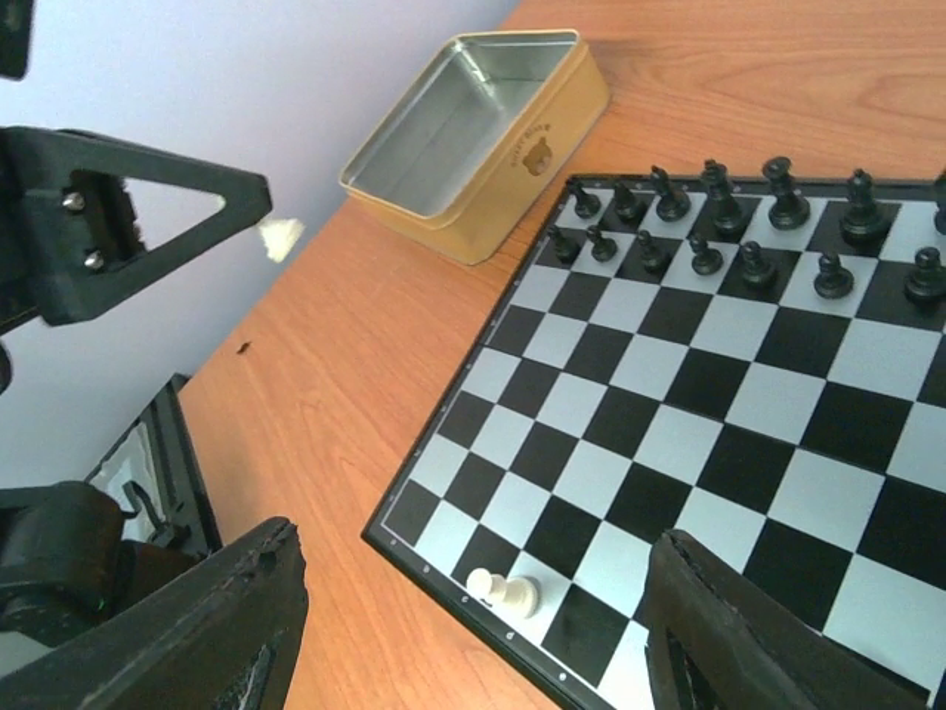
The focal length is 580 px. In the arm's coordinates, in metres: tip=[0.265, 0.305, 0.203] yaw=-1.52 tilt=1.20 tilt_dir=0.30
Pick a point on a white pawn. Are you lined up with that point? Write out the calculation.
White pawn: pixel (513, 595)
Spot straight below the gripper: (737, 676)
Gap right in the image ≈ -0.086 m
Gap up in the image ≈ 0.038 m
Image right, in the arm's axes = (cos(yaw), sin(yaw)) = (cos(-1.52), sin(-1.52)) = (0.051, -0.999)
Image up, in the arm's axes = (-sin(yaw), cos(yaw)) = (0.999, 0.051)
Move = gap right · image right + gap up · image up = -0.086 · (0.051, -0.999) + 0.038 · (0.999, 0.051) = (0.034, 0.088) m
New position = tip + move = (0.265, 0.305) + (0.034, 0.088) = (0.299, 0.393) m
Length of the move = √(0.034² + 0.088²) = 0.094 m
Lined up (within 0.02 m)? 0.094 ≥ 0.02, so no
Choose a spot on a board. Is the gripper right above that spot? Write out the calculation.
Board: pixel (625, 403)
Spot straight below the gripper: (737, 676)
Gap right in the image ≈ -0.023 m
Gap up in the image ≈ 0.125 m
Image right, in the arm's axes = (cos(yaw), sin(yaw)) = (cos(-1.52), sin(-1.52)) = (0.051, -0.999)
Image up, in the arm's axes = (-sin(yaw), cos(yaw)) = (0.999, 0.051)
Move = gap right · image right + gap up · image up = -0.023 · (0.051, -0.999) + 0.125 · (0.999, 0.051) = (0.124, 0.029) m
New position = tip + move = (0.265, 0.305) + (0.124, 0.029) = (0.389, 0.334) m
Length of the move = √(0.124² + 0.029²) = 0.127 m
Lined up (within 0.02 m)? 0.127 ≥ 0.02, so no
